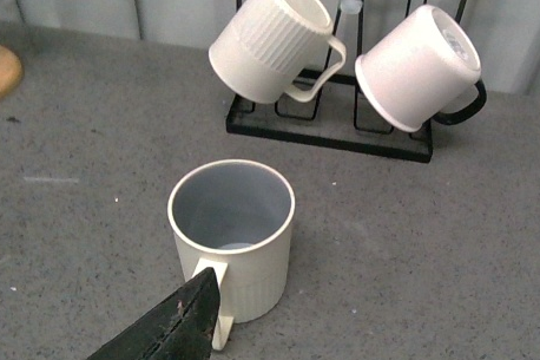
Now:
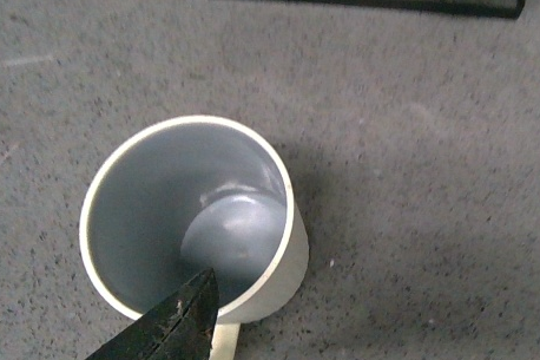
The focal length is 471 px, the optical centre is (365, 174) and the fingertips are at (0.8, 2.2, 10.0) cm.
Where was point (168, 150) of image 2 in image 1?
[210, 186]
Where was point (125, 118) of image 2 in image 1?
[162, 194]
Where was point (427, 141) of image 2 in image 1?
[370, 224]
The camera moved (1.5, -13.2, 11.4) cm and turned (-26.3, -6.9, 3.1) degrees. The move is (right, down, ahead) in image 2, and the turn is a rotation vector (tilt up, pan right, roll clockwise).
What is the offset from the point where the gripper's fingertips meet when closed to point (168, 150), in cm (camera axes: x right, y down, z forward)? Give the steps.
Same point in image 1: (210, 186)
Lens distortion: small
With the camera's turn undone = (210, 186) rotated by (26.3, 6.9, -3.1) degrees = (255, -33)
Shift in y = -33 - 150 = -183 px
Pixels from centre = -33 - 174 = -207 px
Depth = (focal length * move down - pixels from centre * move ahead) / shift = (471 * (-13.2) - (-207) * 11.4) / (-183) = (-6217.2 - (-2359.8)) / (-183) = -3857.4 / (-183) = 21.1 cm
Right of the camera = (x - centre x) * depth / focal length = (168 - 365) * 21.1 / 471 = -8.8 cm
Down from the camera = (y - centre y) * depth / focal length = (150 - 174) * 21.1 / 471 = -1.1 cm
Offset = (right, down, depth) - fingertips = (-8.8, -1.1, 21.1) - (0.8, 2.2, 10.0) = (-9.6, -3.3, 11.1) cm
Between the fingers? no
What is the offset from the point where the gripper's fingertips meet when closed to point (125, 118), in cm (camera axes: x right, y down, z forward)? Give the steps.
Same point in image 1: (162, 194)
Lens distortion: small
With the camera's turn undone = (162, 194) rotated by (26.3, 6.9, -3.1) degrees = (208, -20)
Shift in y = -20 - 118 = -138 px
Pixels from centre = -20 - 174 = -194 px
Depth = (focal length * move down - pixels from centre * move ahead) / shift = (471 * (-13.2) - (-194) * 11.4) / (-138) = (-6217.2 - (-2211.6)) / (-138) = -4005.6 / (-138) = 29.0 cm
Right of the camera = (x - centre x) * depth / focal length = (125 - 365) * 29.0 / 471 = -14.8 cm
Down from the camera = (y - centre y) * depth / focal length = (118 - 174) * 29.0 / 471 = -3.4 cm
Offset = (right, down, depth) - fingertips = (-14.8, -3.4, 29.0) - (0.8, 2.2, 10.0) = (-15.6, -5.6, 19.0) cm
Between the fingers? no
